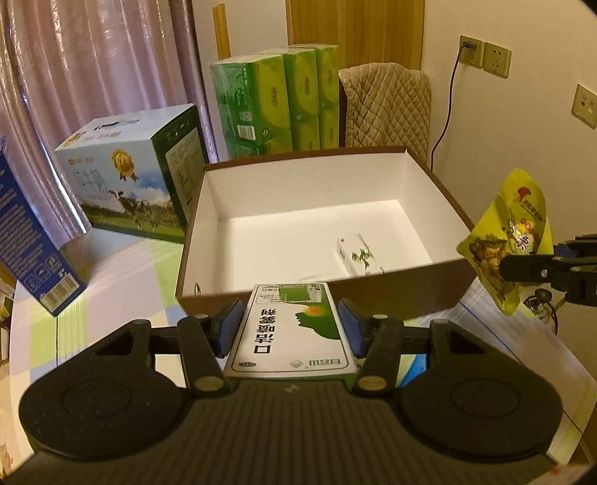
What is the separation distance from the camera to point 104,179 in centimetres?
37.9

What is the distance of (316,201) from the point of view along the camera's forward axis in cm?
48.0

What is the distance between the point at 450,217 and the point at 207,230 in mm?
340

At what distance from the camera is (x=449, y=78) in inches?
25.99

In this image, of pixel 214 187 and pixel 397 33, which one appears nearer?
pixel 214 187

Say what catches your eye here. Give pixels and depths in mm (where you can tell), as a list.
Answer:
- brown box (373, 295): 265 mm
- milk carton case (131, 187): 378 mm
- small white packet (358, 257): 373 mm
- blue box (26, 239)
- pouch (511, 239): 149 mm

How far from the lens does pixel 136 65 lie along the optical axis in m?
0.91

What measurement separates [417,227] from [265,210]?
10.33 inches

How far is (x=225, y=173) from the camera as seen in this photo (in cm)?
41.8

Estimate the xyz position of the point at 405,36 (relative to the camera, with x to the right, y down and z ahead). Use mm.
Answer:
(337, -595, 616)

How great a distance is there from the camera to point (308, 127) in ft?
1.58

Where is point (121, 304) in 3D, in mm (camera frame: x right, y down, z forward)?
(-264, 104, 364)

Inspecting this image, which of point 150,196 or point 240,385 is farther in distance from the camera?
point 150,196

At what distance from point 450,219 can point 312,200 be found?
0.23 metres

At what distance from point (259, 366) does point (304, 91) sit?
0.45m

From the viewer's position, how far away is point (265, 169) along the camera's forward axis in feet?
1.39

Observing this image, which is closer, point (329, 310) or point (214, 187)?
point (329, 310)

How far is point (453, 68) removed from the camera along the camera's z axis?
2.065ft
